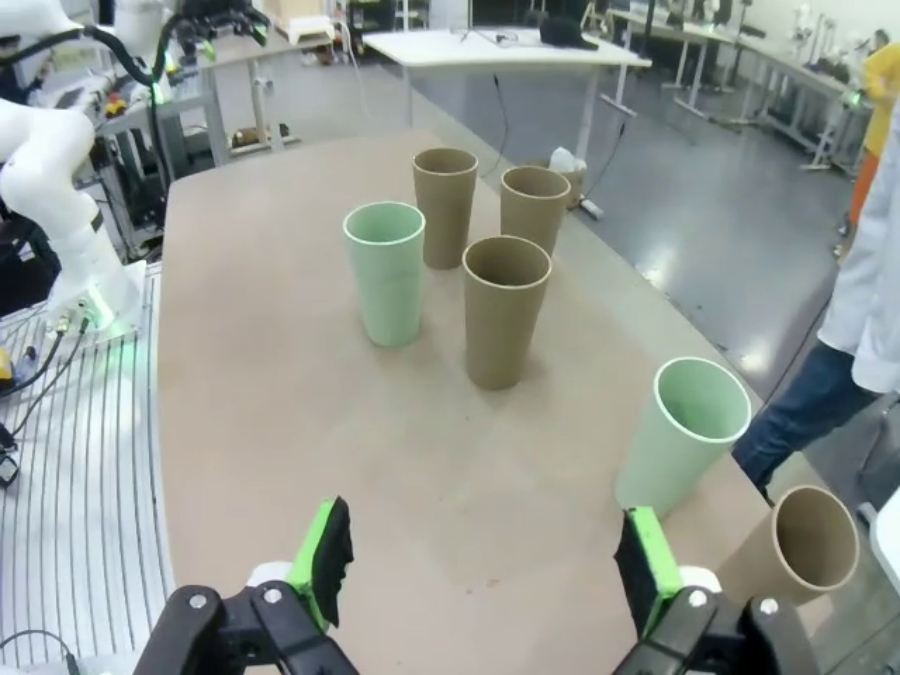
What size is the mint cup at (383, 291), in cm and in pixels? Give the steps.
Actual span ≈ 17.1 cm
Edge pixels: (383, 203), (383, 345)
Apparent span = 345 - 203 = 142 px
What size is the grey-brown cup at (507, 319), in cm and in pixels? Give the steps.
Actual span ≈ 16.8 cm
Edge pixels: (507, 236), (507, 387)
Apparent span = 387 - 236 = 151 px
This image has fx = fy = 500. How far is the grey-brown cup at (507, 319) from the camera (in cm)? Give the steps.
Depth = focal length × actual span / apparent span = 500 × 16.8 / 151 = 55.6 cm
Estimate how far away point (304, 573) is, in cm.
9.4
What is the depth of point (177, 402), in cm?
55.1
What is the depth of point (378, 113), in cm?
367.7
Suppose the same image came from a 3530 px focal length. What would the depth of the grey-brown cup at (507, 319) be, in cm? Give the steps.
Depth = focal length × actual span / apparent span = 3530 × 16.8 / 151 = 392.7 cm
